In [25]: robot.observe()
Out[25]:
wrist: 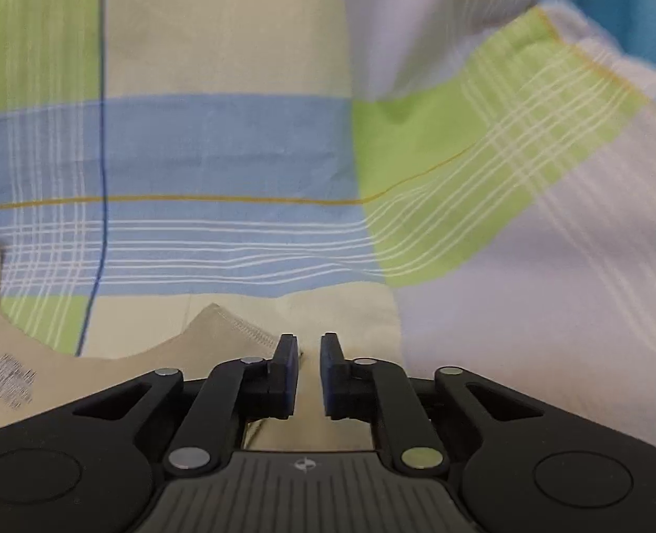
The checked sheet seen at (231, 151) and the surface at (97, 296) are thirteen centimetres apart.
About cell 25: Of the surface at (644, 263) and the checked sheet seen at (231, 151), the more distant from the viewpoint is the checked sheet seen at (231, 151).
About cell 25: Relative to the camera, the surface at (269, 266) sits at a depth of twenty-two centimetres.
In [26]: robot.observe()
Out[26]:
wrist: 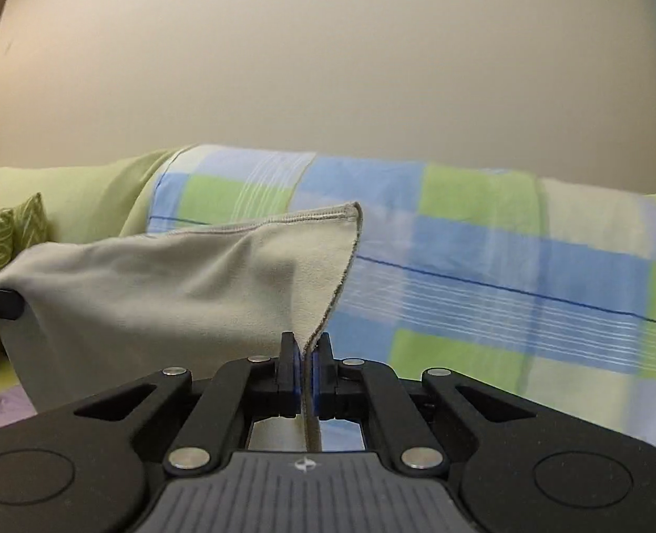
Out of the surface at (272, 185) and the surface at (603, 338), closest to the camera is the surface at (603, 338).
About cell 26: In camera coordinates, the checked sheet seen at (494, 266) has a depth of forty-five centimetres.
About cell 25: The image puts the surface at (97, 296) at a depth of twenty centimetres.
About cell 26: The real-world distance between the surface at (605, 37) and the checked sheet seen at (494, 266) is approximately sixty-eight centimetres.
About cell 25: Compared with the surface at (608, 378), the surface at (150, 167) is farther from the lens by fifteen centimetres.
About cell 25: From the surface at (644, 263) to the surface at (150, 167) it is twenty-seven centimetres.
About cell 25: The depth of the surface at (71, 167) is twenty-three centimetres.
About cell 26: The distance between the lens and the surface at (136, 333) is sixteen centimetres.
